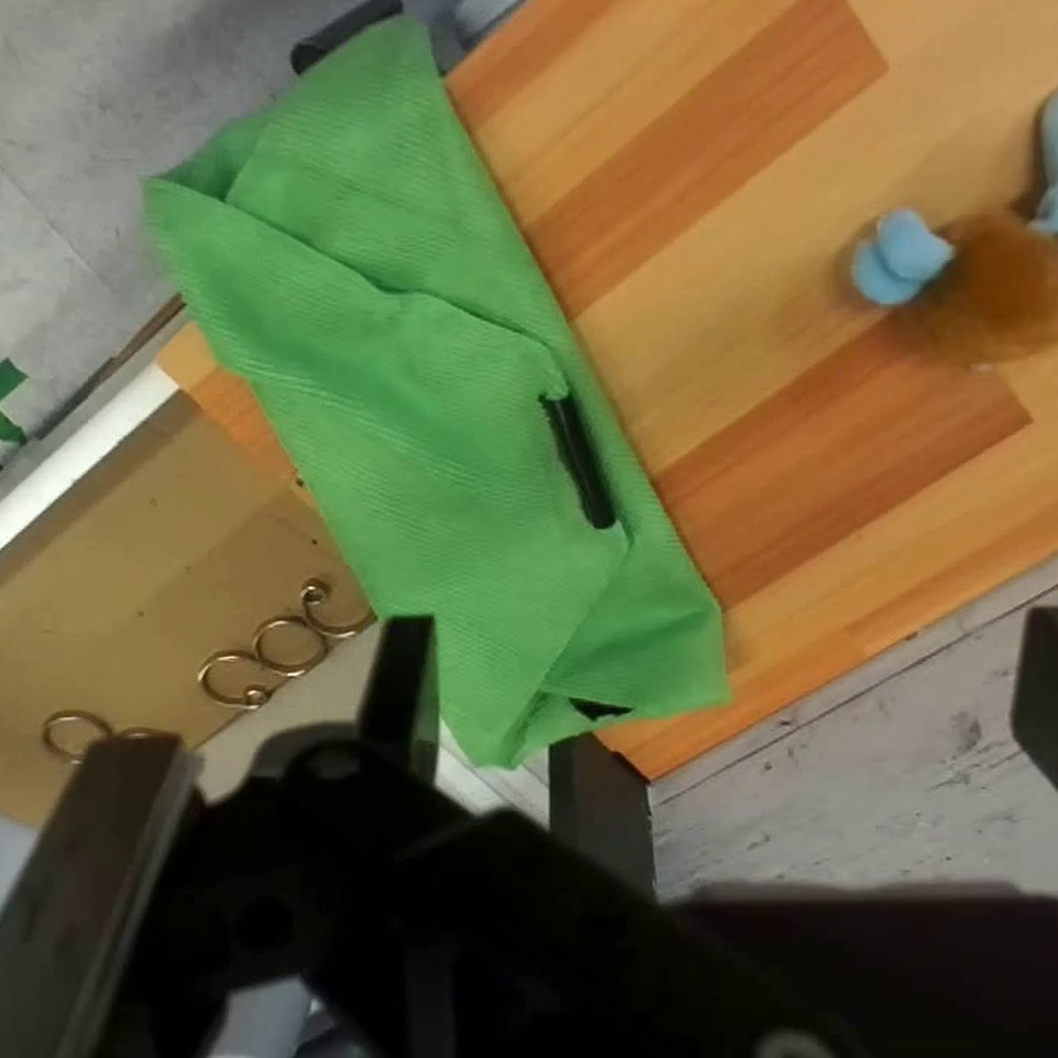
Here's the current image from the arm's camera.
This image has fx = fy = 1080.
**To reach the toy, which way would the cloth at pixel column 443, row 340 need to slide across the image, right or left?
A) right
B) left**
A

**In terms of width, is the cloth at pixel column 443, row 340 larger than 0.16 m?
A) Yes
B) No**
B

